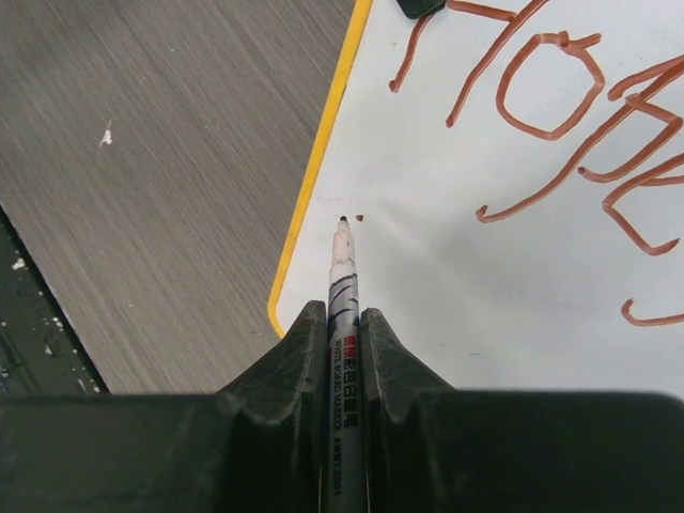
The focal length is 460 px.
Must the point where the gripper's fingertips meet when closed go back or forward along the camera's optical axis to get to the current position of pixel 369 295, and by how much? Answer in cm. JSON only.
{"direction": "forward", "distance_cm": 8.8}

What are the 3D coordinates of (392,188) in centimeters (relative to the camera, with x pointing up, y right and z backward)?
(2.8, 2.1, -19.3)

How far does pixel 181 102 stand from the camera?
351mm

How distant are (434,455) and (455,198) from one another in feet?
0.503

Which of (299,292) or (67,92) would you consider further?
(67,92)

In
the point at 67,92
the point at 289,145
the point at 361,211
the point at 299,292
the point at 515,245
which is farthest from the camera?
the point at 67,92

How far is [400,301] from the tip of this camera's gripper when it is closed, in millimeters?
82

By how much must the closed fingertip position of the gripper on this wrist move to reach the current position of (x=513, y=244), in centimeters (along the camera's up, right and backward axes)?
(2.5, 6.4, -2.5)

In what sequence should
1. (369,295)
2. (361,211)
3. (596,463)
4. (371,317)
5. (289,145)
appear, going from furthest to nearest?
(289,145) → (369,295) → (361,211) → (371,317) → (596,463)

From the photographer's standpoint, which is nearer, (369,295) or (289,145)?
(369,295)

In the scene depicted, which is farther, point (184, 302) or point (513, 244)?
point (184, 302)

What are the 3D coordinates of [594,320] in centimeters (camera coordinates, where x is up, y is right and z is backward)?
(-2.4, 9.5, -17.1)

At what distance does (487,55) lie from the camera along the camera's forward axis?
0.145m

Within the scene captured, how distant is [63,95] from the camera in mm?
365

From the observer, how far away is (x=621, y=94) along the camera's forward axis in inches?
5.11

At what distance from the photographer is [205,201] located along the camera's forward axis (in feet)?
1.121

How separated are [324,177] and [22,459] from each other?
187mm

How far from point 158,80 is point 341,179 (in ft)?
0.743

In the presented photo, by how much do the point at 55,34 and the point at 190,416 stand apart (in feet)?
1.449

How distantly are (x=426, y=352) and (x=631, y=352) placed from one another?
0.093m

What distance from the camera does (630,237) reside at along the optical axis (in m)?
0.149

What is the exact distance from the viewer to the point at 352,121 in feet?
0.613

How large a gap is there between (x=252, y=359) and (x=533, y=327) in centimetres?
20.4

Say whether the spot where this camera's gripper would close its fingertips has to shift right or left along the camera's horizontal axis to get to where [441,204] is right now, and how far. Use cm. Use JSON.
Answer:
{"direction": "right", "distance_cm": 3.9}

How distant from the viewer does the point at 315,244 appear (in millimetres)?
239

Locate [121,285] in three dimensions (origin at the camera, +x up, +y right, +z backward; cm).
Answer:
(-2.2, -16.3, -34.5)

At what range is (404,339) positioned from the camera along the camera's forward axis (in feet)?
0.784
